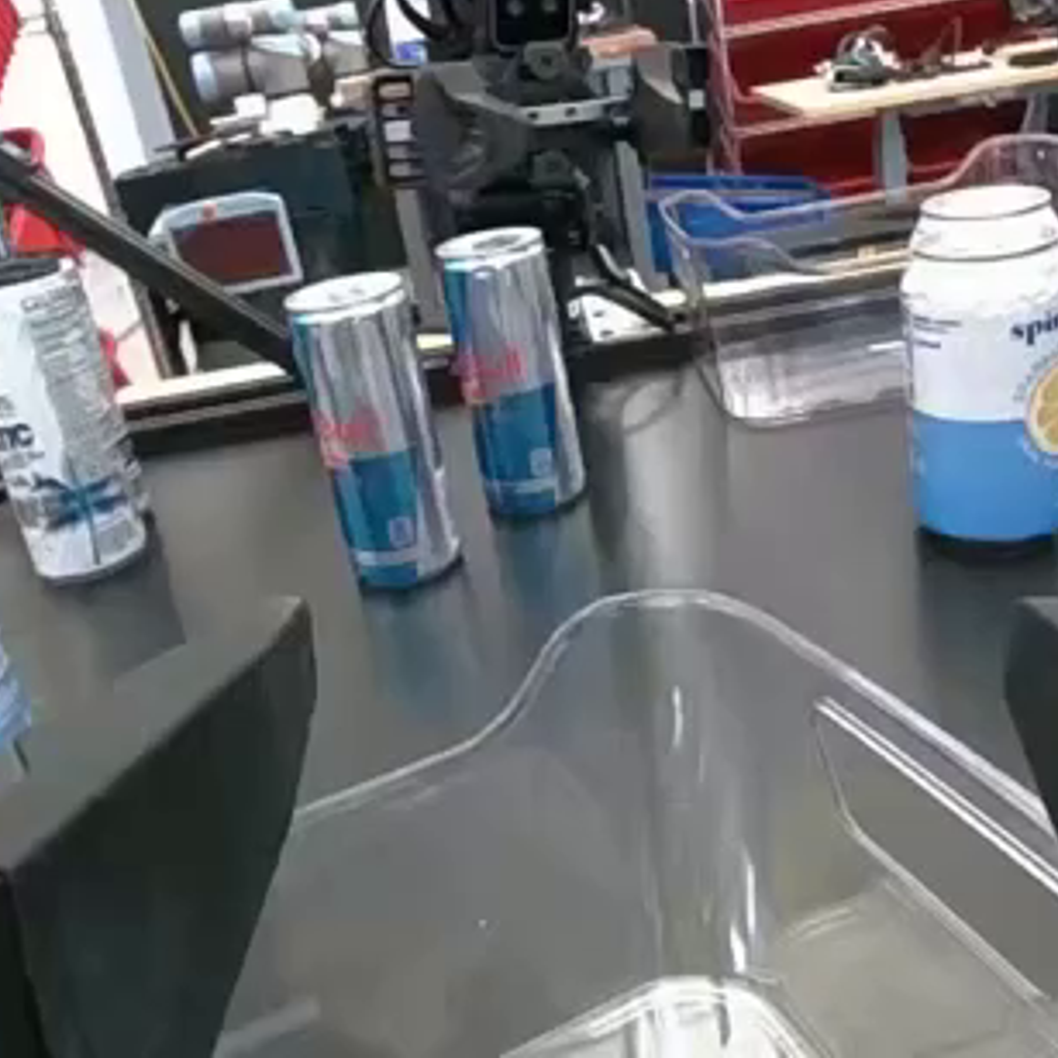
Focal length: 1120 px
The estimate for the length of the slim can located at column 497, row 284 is six inches.
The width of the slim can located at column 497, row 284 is two inches.
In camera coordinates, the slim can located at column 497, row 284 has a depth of twenty-one inches.
